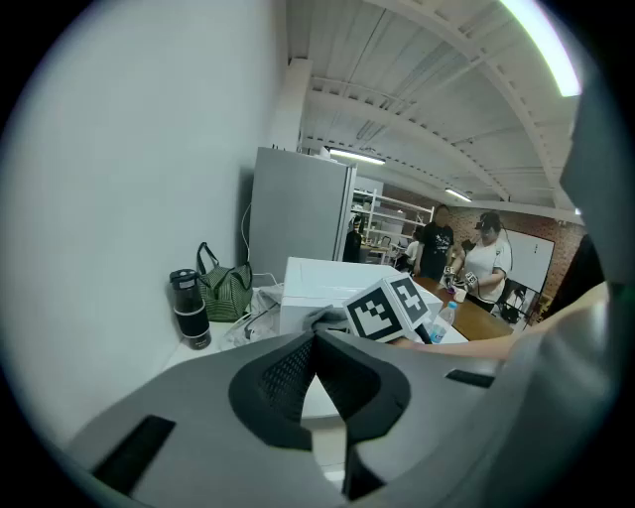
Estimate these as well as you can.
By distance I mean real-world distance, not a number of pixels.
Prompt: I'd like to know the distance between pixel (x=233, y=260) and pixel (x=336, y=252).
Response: 62.8 cm or so.

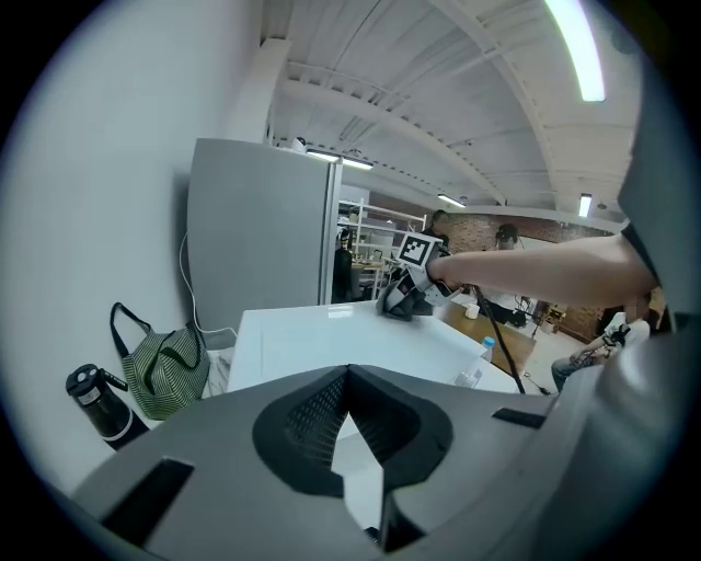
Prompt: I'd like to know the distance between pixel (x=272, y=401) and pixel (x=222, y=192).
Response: 69.9 cm or so.

